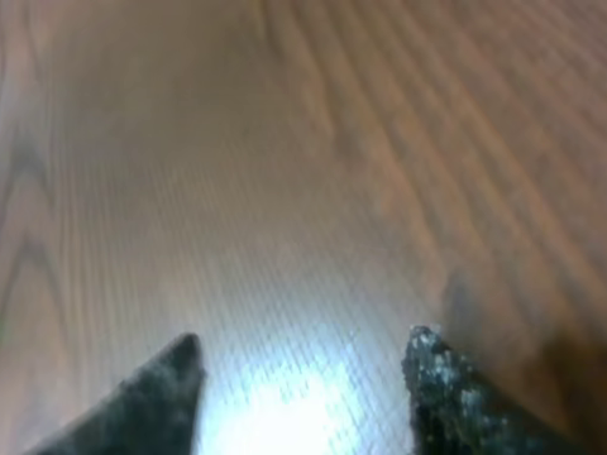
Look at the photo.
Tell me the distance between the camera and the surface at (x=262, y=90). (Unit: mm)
It's roughly 215 millimeters from the lens.
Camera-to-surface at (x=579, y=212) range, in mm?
About 131 millimeters from the camera.
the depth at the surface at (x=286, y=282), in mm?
Close to 173 millimeters.
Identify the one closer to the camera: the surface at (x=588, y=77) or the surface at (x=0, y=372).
That's the surface at (x=588, y=77).
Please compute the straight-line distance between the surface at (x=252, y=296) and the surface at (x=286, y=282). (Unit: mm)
It comes to 18 millimeters.
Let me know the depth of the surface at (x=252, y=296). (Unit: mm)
It's 179 millimeters away.
